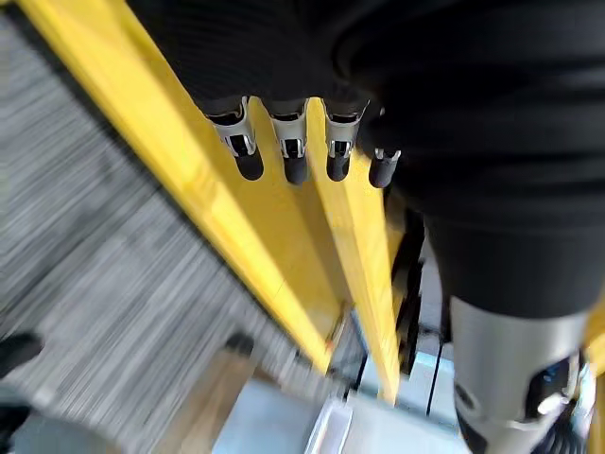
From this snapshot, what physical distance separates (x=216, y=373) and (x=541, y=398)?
103.4 centimetres

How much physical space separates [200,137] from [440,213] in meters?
0.678

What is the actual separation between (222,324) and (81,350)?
416mm

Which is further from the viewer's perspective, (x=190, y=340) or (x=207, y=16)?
(x=190, y=340)

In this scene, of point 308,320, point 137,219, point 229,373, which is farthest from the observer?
point 308,320

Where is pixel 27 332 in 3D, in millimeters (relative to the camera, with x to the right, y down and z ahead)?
(-551, 173, 583)

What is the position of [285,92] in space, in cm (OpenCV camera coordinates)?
(-0.6, -4.2, 8.2)

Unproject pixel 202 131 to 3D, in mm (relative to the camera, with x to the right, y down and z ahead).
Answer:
(-231, -246, 650)

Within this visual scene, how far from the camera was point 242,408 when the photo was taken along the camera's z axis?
88.2 centimetres

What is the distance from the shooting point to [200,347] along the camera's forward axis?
95.8cm

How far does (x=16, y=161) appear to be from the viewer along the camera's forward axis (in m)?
0.540

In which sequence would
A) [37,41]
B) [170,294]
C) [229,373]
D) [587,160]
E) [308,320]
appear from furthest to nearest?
1. [308,320]
2. [229,373]
3. [170,294]
4. [37,41]
5. [587,160]

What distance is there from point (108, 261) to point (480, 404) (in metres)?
0.792

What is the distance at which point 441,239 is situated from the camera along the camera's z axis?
0.069 meters

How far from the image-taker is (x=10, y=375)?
56.8cm

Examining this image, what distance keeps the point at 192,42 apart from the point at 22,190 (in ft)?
2.295

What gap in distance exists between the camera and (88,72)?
1.579 feet

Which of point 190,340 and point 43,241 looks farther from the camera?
point 190,340

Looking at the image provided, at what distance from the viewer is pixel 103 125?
64.7 cm

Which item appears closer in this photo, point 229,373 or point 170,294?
point 170,294

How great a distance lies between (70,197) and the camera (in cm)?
61.6

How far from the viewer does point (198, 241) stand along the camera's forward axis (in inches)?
35.04

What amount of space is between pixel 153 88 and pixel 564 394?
0.691 meters
